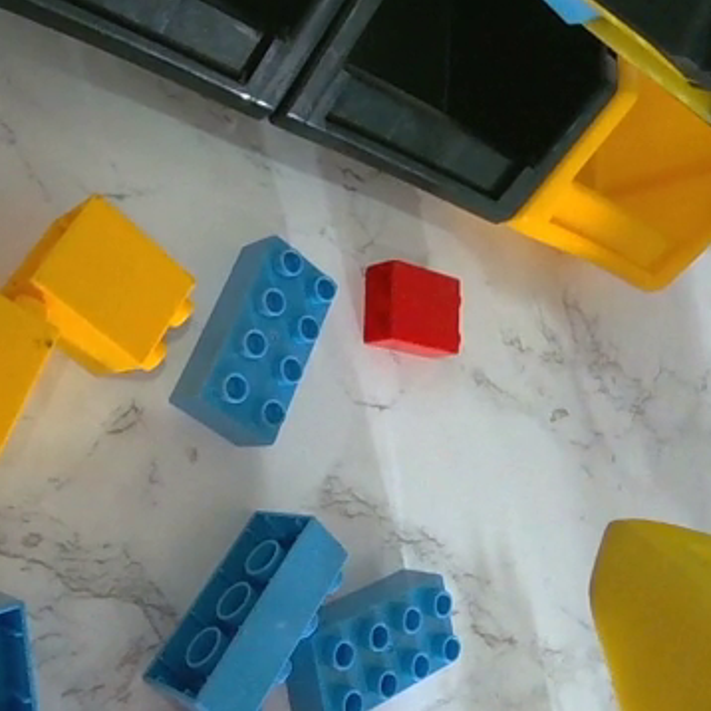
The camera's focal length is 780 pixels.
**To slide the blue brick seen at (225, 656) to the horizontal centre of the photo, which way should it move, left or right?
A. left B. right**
B

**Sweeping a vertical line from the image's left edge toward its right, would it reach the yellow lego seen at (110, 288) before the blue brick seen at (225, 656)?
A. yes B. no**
A

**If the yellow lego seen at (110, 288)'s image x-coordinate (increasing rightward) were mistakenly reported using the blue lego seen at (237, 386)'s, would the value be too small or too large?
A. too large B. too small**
A

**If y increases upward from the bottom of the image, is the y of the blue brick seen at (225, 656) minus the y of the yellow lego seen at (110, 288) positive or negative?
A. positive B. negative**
B

